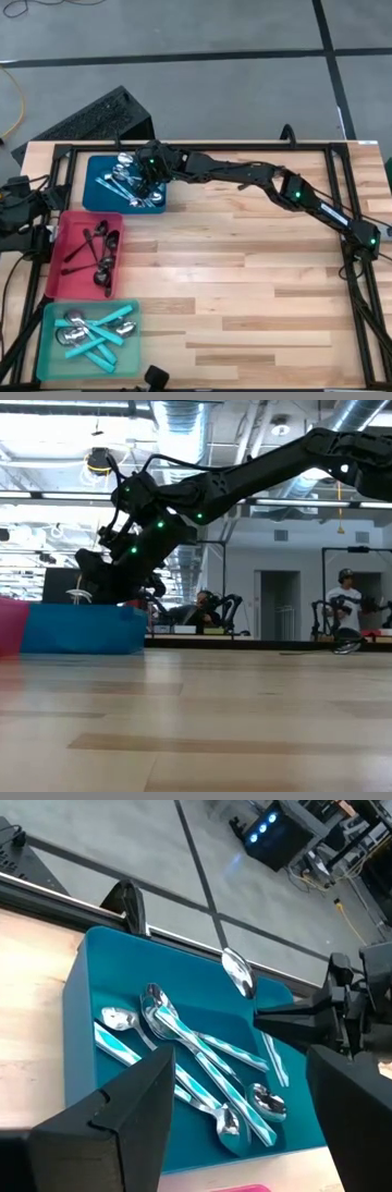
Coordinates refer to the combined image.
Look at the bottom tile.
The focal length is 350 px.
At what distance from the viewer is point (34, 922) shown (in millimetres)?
333

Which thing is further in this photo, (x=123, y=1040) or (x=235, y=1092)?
(x=235, y=1092)

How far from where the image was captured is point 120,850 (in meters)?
2.097

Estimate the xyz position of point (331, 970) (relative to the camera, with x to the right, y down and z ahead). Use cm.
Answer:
(14.7, -2.8, 37.6)

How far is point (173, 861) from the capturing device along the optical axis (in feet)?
7.950

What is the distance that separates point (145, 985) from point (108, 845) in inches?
76.32

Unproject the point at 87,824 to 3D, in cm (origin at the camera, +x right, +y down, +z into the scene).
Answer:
(-61.7, -98.1, 203.9)

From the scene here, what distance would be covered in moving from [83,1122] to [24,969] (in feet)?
0.903

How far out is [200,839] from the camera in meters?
2.918

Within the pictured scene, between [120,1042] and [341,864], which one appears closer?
[120,1042]

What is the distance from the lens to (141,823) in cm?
242.5

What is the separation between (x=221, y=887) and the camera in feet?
8.753

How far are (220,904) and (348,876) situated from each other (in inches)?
137.51

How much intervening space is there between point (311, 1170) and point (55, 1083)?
0.934 ft

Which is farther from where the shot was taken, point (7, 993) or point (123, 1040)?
point (123, 1040)

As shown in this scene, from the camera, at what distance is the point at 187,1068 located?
0.342 metres

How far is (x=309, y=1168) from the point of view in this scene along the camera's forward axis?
378mm
